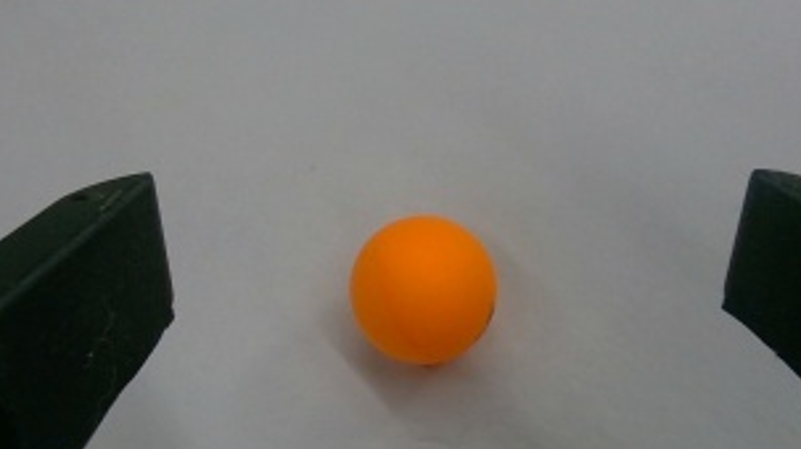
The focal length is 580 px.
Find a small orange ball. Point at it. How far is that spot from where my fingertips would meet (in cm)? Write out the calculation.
Where the fingertips would meet: pixel (451, 236), depth ≈ 11.2 cm
Small orange ball: pixel (421, 289), depth ≈ 14.4 cm
Ahead = object depth − fingertip depth = 14.4 − 11.2 = 3.2 cm
Right of the fingertips ≈ -0.5 cm
Down from the fingertips ≈ 1.5 cm
Total distance = √(ahead² + right² + down²) = √(3.2² + (-0.5)² + 1.5²) = 3.6 cm
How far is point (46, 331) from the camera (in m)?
0.062
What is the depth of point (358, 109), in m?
0.221
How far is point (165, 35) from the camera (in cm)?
24.4
